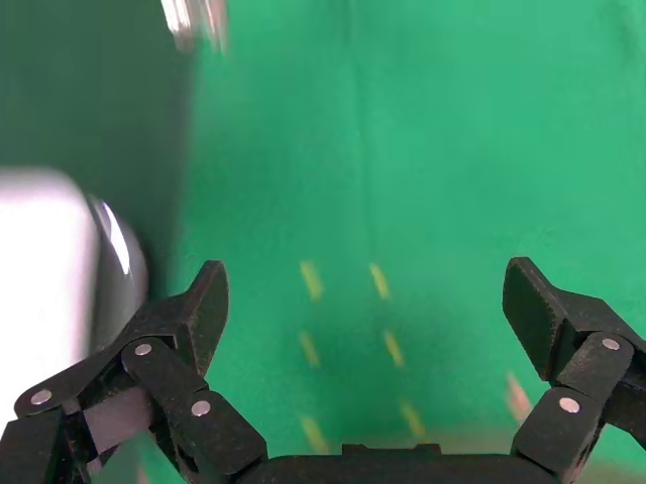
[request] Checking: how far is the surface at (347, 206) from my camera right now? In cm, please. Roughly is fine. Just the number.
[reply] 40
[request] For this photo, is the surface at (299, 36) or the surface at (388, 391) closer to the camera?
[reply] surface at (388, 391)
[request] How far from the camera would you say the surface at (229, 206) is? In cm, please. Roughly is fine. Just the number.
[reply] 41
